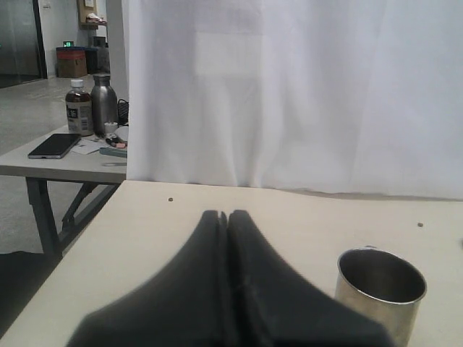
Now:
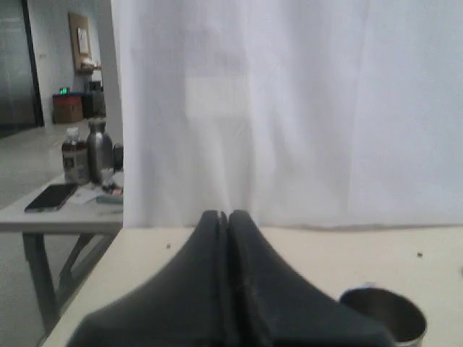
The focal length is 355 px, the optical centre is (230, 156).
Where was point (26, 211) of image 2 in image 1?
[29, 157]
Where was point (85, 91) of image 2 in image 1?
[89, 46]
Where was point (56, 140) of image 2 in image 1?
[59, 93]
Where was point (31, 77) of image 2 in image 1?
[35, 29]
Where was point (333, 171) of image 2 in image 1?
[341, 137]
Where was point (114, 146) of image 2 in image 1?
[119, 101]
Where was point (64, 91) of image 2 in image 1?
[68, 44]
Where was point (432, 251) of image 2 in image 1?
[433, 223]
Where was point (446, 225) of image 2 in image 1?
[449, 199]
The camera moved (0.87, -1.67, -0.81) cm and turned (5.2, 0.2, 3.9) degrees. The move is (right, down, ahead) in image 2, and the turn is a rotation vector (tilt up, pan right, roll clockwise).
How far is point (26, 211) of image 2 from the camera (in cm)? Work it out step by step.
Match in image 1: (29, 157)
Lens distortion: small
Without the rotation = (29, 157) rotated by (-5.2, -0.2, -3.9) degrees = (28, 203)
Shift in y = 203 − 211 = -8 px, too small to triangulate
Depth ≈ 85.4 cm
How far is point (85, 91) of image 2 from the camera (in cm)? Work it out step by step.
Match in image 1: (89, 46)
Lens distortion: small
Without the rotation = (89, 46) rotated by (-5.2, -0.2, -3.9) degrees = (85, 90)
Shift in y = 90 − 91 = -1 px, too small to triangulate
Depth ≈ 492.2 cm
